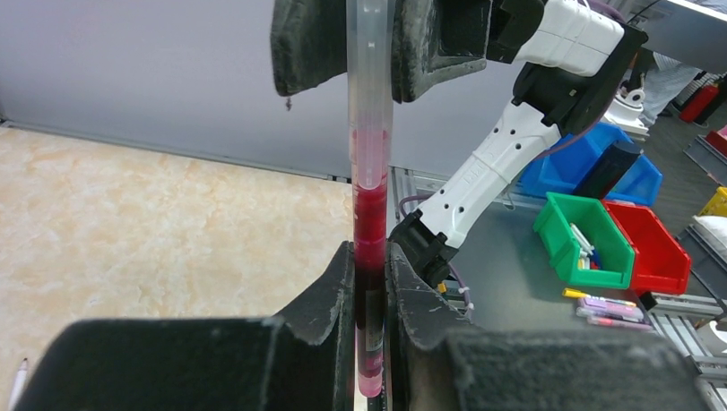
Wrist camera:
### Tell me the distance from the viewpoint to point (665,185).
roughly 278.8 centimetres

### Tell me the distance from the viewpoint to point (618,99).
roughly 119.4 centimetres

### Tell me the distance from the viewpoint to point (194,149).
roughly 79.9 centimetres

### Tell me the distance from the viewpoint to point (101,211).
roughly 59.4 centimetres

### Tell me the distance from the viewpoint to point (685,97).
roughly 397.3 centimetres

